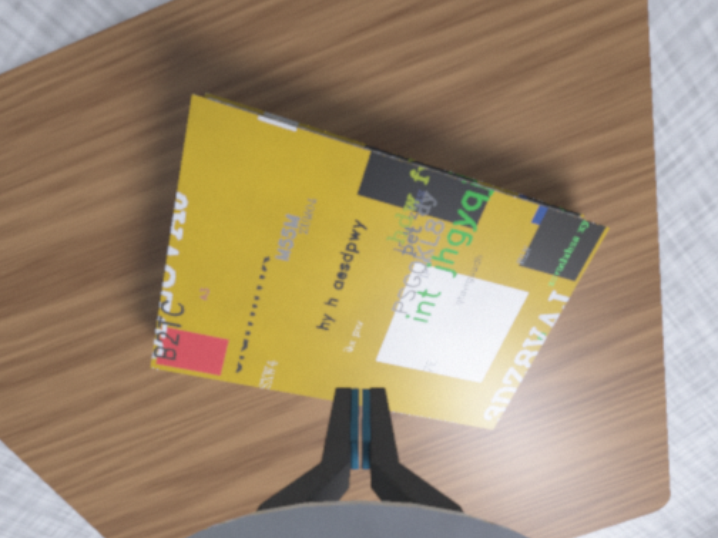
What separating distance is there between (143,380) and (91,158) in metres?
0.119

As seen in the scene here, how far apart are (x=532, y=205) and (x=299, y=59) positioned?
11.7cm

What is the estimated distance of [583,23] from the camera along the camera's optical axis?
173mm

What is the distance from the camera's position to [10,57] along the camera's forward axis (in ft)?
0.526

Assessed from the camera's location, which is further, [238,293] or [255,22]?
[238,293]

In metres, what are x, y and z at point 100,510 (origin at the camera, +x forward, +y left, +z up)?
(0.264, 0.164, -0.153)

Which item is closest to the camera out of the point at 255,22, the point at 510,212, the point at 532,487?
the point at 255,22

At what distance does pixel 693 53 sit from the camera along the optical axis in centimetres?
18.3

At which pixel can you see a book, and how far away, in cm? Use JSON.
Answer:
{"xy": [356, 269], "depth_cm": 18.8}

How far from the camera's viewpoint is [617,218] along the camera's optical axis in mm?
213

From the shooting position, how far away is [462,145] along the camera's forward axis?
0.190 metres

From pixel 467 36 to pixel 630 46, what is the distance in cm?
7.3

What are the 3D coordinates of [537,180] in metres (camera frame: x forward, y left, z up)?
(0.200, -0.086, 0.043)

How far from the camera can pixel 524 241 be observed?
19.0 cm

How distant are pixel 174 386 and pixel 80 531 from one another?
139 millimetres

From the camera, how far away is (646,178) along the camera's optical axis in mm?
205

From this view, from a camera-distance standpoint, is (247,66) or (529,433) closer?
(247,66)

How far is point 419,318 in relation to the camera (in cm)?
20.2
